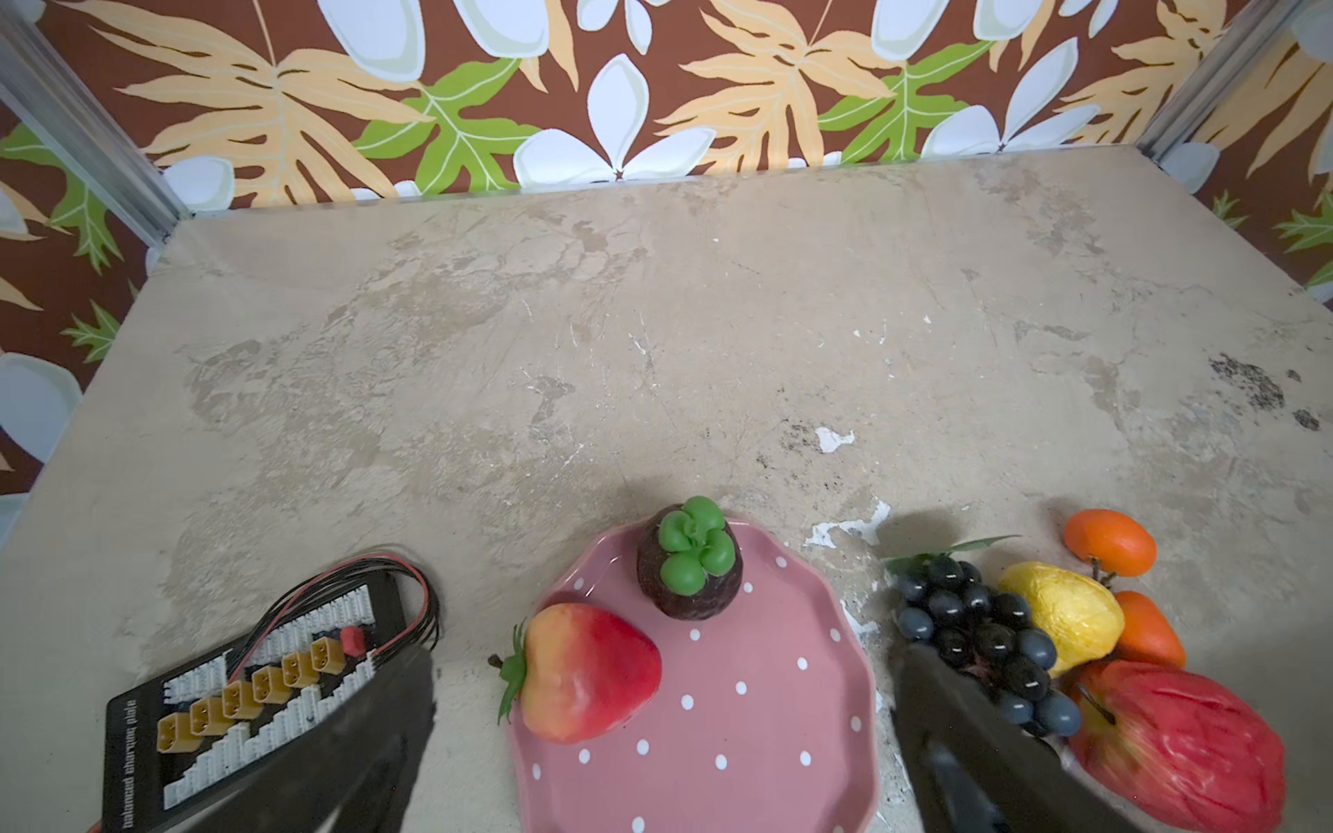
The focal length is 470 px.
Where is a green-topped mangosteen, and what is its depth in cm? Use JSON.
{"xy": [691, 568], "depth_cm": 24.0}
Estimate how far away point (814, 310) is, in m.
0.430
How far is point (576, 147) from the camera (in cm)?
51.7
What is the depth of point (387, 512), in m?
0.318
